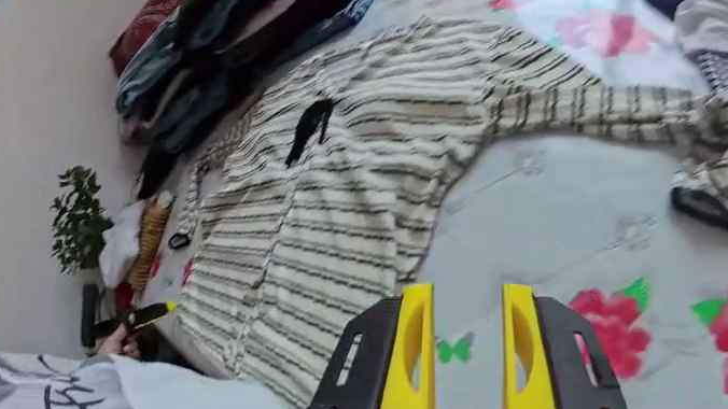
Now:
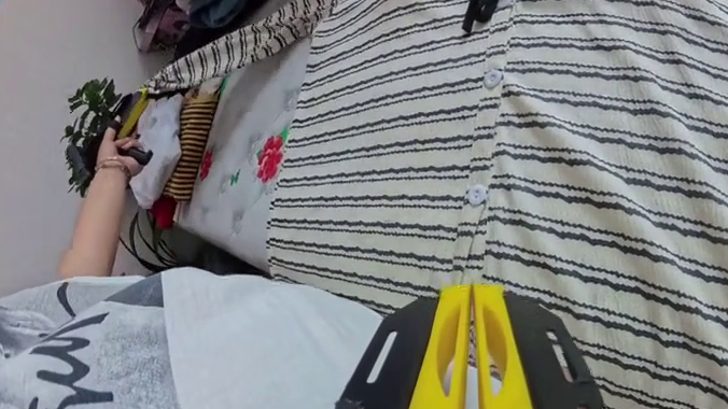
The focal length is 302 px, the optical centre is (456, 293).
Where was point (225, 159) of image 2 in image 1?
[169, 265]
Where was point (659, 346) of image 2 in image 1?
hidden
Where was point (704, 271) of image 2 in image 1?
hidden
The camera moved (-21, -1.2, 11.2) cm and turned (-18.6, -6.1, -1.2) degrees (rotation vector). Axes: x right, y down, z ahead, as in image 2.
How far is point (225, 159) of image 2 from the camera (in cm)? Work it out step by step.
Same point in image 1: (169, 265)
Lens distortion: too large to triangulate
Depth ≈ 42.0 cm
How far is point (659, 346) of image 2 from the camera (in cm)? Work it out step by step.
Same point in image 1: hidden, so can't triangulate
Depth ≈ 17.3 cm
